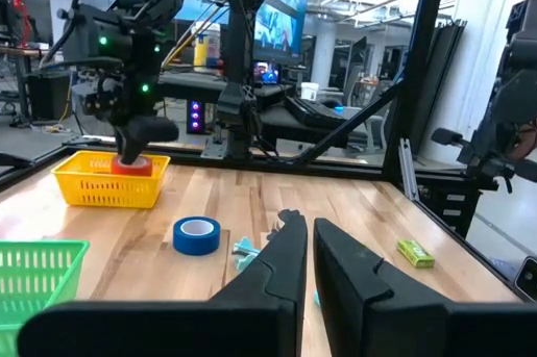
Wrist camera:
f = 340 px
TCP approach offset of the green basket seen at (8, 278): 18.8cm.
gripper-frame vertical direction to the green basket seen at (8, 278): Down.
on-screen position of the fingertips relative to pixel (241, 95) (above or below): Below.
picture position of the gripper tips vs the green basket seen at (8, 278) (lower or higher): Higher.
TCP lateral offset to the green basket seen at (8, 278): Left 28.9cm.
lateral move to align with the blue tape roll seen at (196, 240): Left 13.0cm.
